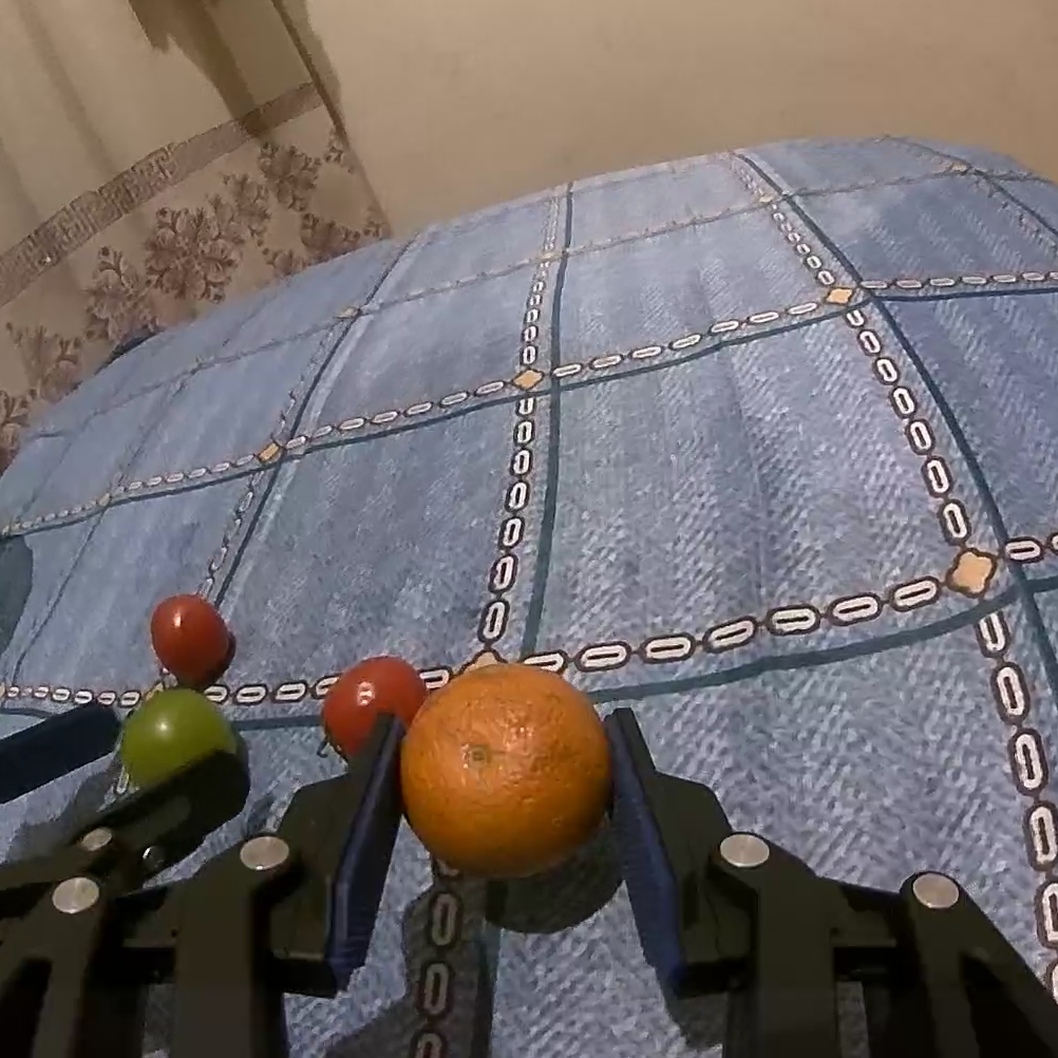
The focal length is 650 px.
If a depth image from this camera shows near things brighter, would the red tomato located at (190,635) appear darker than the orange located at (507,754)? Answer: Yes
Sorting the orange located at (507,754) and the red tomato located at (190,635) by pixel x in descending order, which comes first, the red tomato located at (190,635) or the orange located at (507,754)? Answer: The orange
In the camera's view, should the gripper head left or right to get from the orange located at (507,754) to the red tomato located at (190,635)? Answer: Left
